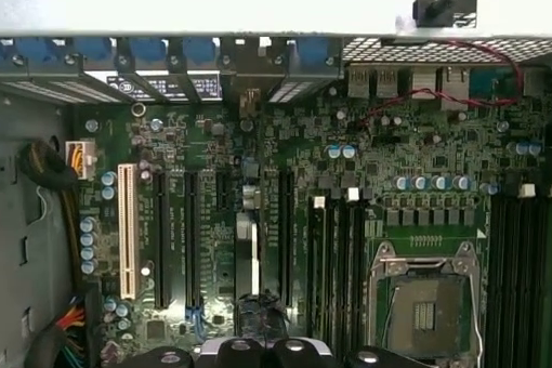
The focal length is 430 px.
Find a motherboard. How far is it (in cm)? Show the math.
Location: (339, 202)
Edges: (80, 209), (507, 226)
Apparent span = sqrt((507 - 80)^2 + (226 - 209)^2) = 427 px
True span ≈ 28.6 cm
Distance = focal length * true span / apparent span = 430 * 28.6 / 427 = 28.8 cm
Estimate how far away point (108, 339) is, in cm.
28.4
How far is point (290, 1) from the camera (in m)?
0.13
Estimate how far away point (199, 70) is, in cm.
17.1
